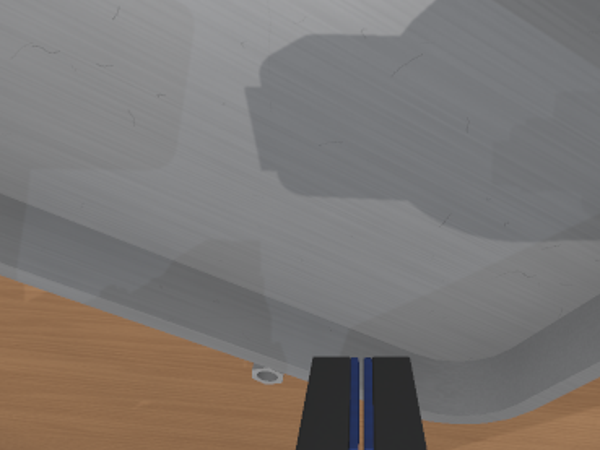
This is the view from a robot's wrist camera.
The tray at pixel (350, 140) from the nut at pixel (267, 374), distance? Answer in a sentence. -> The Euclidean distance from the tray at pixel (350, 140) to the nut at pixel (267, 374) measures 133mm.
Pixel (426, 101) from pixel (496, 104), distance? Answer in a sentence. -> The Euclidean distance from pixel (426, 101) to pixel (496, 104) measures 17mm.
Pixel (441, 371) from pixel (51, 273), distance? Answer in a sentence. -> The Euclidean distance from pixel (441, 371) to pixel (51, 273) measures 140mm.
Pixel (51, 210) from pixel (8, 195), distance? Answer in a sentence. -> The Euclidean distance from pixel (51, 210) to pixel (8, 195) measures 12mm.
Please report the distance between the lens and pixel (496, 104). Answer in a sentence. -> Pixel (496, 104) sits 140mm from the camera.
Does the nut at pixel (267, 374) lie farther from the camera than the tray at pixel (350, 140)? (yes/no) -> yes
